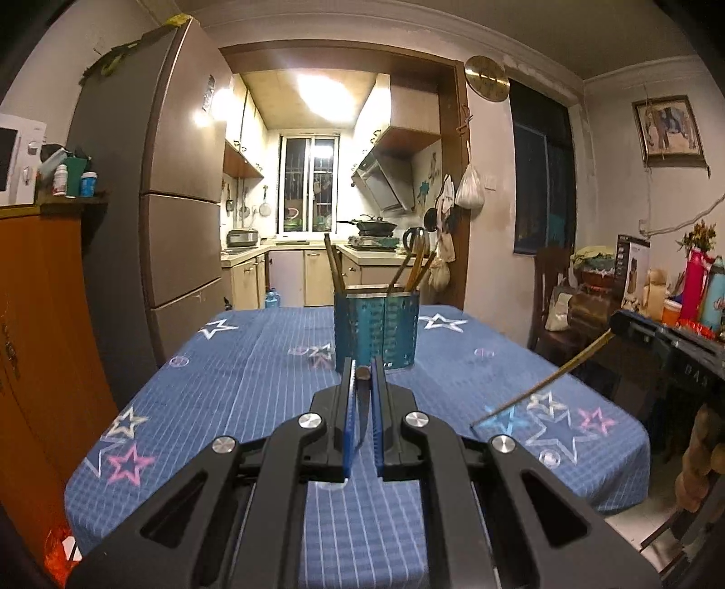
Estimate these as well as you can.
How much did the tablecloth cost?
Can't tell from the photo.
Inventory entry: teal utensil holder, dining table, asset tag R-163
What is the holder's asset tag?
The holder's asset tag is R-163.
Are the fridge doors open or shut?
They are shut.
What is the distance between the camera and the spot at pixel column 560, row 258? Measure in m.
1.63
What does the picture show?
A gripper reaches over a table with a blue star-patterned cloth and a teal utensil holder, with a kitchen behind it.
